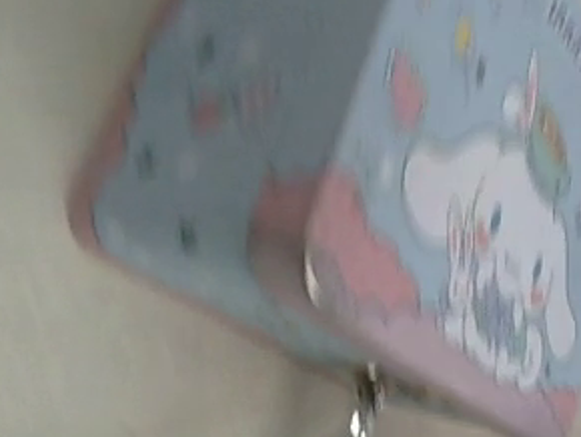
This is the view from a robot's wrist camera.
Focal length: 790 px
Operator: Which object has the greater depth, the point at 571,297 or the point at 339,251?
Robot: the point at 571,297
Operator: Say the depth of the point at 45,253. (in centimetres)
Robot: approximately 19.3 centimetres
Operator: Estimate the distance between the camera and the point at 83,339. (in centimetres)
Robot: approximately 20.3 centimetres
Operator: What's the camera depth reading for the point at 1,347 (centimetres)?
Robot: approximately 18.6 centimetres
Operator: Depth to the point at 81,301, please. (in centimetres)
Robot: approximately 20.2 centimetres
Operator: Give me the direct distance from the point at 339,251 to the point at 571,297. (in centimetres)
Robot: approximately 13.4 centimetres
